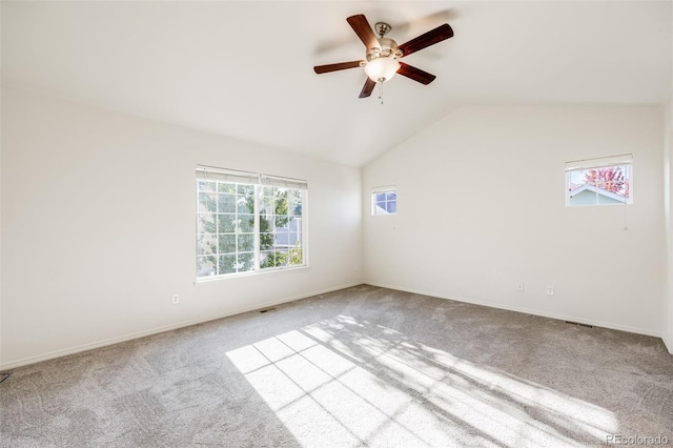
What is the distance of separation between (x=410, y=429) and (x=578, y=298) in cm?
313

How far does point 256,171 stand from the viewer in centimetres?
425

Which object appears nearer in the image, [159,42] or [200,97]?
[159,42]

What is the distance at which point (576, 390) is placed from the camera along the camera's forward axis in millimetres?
2125

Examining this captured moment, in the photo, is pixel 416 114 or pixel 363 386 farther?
pixel 416 114

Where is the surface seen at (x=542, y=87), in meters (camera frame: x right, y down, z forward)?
(2.31, -1.53, 3.23)

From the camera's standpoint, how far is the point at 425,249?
4992 mm

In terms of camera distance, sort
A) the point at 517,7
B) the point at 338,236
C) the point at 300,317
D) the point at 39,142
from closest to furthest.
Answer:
the point at 517,7 < the point at 39,142 < the point at 300,317 < the point at 338,236

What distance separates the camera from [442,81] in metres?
3.59

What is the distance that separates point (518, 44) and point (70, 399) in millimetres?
4585

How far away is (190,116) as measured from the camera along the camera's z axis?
3.40 metres

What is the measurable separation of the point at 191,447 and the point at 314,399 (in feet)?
2.61

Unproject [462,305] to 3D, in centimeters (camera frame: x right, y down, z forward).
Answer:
(189, 122, 432)

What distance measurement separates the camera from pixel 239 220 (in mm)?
4156

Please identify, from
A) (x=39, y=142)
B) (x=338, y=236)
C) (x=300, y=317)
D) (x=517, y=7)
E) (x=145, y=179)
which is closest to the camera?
(x=517, y=7)

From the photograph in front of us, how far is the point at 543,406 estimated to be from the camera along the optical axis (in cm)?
196

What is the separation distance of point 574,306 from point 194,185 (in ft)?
16.4

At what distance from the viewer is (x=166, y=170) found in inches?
136

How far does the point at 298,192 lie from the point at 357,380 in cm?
331

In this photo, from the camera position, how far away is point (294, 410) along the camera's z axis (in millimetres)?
1942

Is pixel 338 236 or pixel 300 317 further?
pixel 338 236

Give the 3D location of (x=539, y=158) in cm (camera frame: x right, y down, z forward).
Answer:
(271, -87, 383)

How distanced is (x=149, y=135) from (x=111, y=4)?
152 cm
